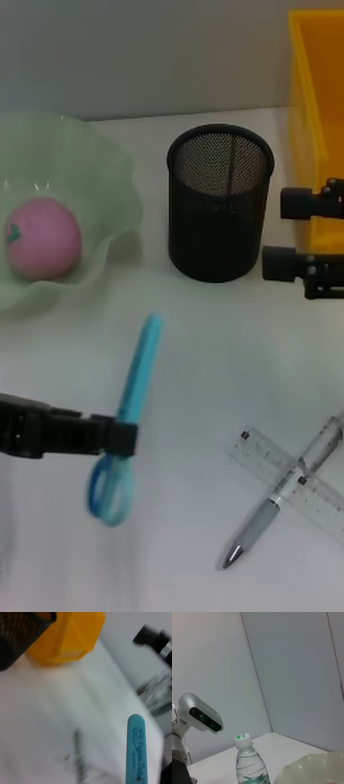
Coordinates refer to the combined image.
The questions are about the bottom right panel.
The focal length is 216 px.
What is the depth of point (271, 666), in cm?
77.0
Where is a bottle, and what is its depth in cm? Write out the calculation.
Location: (249, 764)
Endpoints: (235, 762), (261, 758)
Apparent size = √((261 − 235)² + (762 − 758)²) = 26 px
Physical size ≈ 5.0 cm
Distance = focal length × physical size ÷ apparent size = 216 × 5.0 ÷ 26 = 41.5 cm
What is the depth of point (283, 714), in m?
0.799
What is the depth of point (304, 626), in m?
0.570
